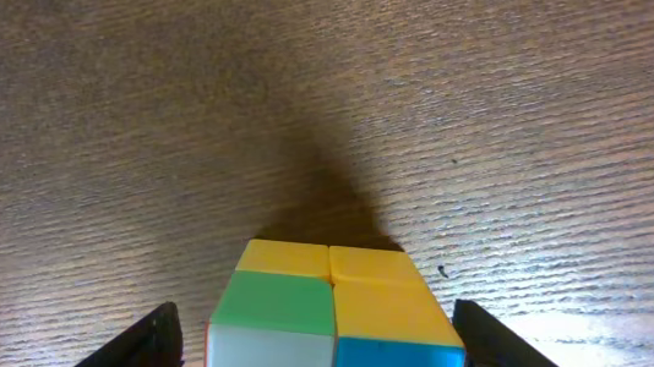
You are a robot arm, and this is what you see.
Input: How far does point (64, 235) lie from the point of view of this shot, in m?
Output: 0.122
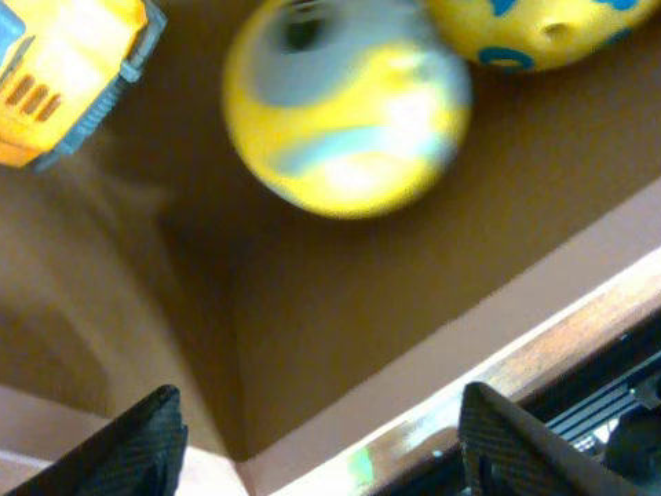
Input: How far does point (256, 183) lie from the point of view of this shot, in m?
Output: 0.171
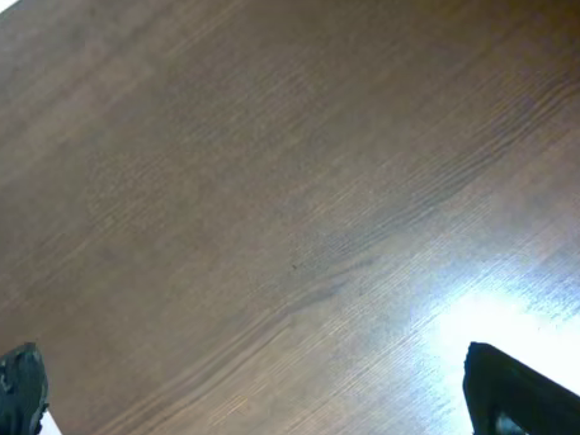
Input: How far does point (338, 225) lie from the point of view of this shot, in m?
Output: 0.396
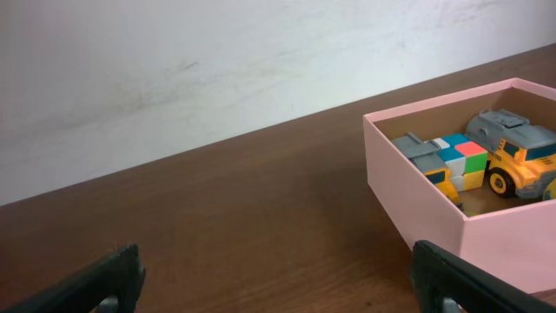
Input: How far does point (381, 123) lie from the point of view of this shot, in m?
Output: 0.337
